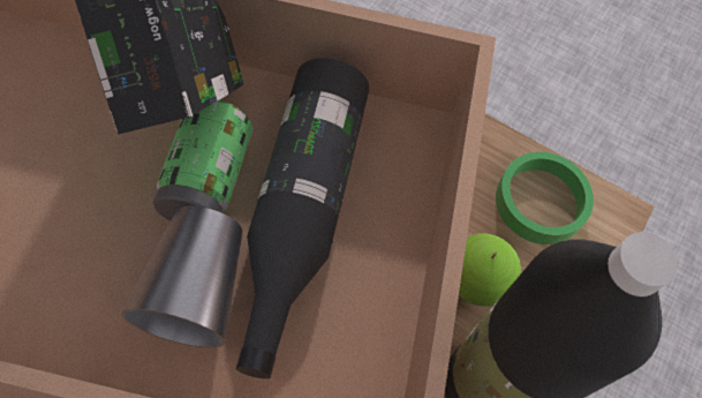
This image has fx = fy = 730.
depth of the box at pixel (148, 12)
Maybe 521 millimeters.
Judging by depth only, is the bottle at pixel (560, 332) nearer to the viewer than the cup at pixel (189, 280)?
Yes.
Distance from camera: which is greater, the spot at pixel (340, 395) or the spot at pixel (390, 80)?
The spot at pixel (390, 80) is more distant.
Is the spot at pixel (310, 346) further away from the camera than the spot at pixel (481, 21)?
No.
